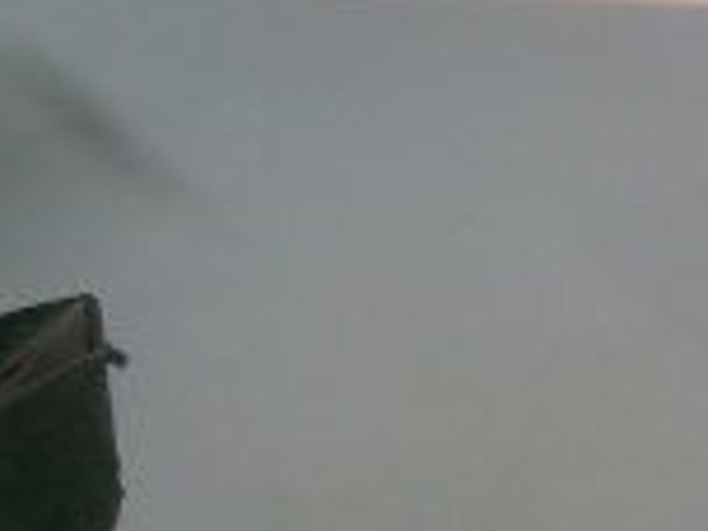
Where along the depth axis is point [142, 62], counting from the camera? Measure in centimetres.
44.4 centimetres
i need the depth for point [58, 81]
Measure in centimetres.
43.5 centimetres
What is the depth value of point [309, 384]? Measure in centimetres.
28.0 centimetres
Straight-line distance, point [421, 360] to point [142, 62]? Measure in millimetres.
223 millimetres
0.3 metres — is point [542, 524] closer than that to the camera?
yes
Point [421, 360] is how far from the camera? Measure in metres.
0.282 metres
